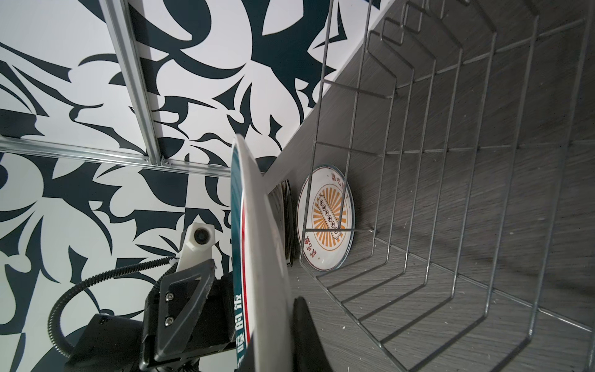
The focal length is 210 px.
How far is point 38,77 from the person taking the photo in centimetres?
44.5

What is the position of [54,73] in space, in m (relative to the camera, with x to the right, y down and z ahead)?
(-0.488, -0.230, 0.442)

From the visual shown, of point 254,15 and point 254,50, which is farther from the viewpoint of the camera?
point 254,50

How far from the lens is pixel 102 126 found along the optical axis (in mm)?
599

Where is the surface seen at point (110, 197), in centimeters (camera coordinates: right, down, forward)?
(-57.2, 2.7, 68.8)

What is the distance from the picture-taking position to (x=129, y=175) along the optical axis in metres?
0.733

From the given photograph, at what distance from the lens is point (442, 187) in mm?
237

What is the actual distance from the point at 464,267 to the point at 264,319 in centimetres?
24.6

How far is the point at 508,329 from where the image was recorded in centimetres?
18.1

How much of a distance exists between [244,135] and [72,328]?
68.3 centimetres

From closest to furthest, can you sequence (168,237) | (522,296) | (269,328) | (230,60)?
(269,328)
(522,296)
(230,60)
(168,237)

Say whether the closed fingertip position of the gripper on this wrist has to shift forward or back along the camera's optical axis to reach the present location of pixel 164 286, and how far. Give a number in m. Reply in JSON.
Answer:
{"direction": "forward", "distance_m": 0.113}

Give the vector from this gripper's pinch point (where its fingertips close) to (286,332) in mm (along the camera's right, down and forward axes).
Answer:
(2, -9, -31)

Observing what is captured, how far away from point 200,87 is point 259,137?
0.755 ft

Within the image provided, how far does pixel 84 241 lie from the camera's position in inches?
24.59

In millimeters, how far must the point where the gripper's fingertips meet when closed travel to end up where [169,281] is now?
166

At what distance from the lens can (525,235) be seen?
0.174 meters

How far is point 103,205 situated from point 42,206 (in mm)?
143

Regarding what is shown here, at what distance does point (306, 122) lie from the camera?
56.3 cm

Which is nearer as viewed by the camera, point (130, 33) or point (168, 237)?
point (130, 33)

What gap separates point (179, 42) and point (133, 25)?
0.247 feet

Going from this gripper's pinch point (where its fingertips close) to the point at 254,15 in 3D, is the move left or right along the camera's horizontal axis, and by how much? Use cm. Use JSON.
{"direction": "left", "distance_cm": 5.2}

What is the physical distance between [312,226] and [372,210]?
6.88 inches

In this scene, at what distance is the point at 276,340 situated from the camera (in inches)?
2.41

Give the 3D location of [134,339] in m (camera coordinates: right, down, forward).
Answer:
(-0.169, 0.160, 0.235)

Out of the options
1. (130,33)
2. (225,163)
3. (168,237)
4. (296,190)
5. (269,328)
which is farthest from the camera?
(225,163)

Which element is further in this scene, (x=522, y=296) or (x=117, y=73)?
(x=117, y=73)
